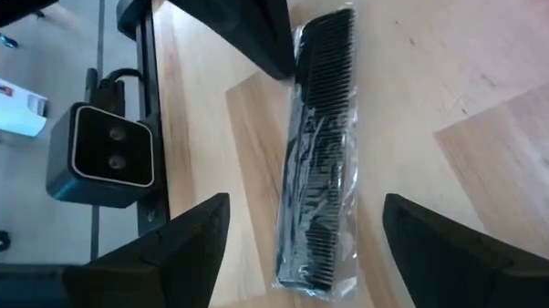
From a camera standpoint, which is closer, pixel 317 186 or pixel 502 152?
pixel 502 152

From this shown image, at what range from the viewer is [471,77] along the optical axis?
107mm

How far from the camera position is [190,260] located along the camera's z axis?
0.235 ft

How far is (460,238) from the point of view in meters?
0.069

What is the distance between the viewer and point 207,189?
0.161 metres

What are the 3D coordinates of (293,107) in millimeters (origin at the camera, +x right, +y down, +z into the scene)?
(9, -23, 145)

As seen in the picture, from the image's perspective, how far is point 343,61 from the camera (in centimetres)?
13.7

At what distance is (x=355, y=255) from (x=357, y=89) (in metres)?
0.070

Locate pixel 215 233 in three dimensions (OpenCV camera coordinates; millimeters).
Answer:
(-18, 24, 89)

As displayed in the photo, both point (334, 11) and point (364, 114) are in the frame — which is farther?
point (334, 11)

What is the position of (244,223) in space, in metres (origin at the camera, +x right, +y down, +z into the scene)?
(-0.014, 0.033, 0.142)

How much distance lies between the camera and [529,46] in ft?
0.327

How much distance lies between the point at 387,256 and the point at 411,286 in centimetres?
2.0

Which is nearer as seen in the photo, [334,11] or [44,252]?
[334,11]

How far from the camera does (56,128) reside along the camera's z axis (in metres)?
0.156

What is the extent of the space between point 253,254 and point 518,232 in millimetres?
99

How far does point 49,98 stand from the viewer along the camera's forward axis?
2387 mm

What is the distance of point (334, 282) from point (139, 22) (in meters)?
0.259

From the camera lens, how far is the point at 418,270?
8.2cm

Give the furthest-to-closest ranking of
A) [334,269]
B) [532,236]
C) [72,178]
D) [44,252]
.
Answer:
[44,252] → [72,178] → [334,269] → [532,236]

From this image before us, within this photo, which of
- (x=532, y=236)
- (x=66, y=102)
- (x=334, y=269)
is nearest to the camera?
(x=532, y=236)

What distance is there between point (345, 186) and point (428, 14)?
0.080 metres
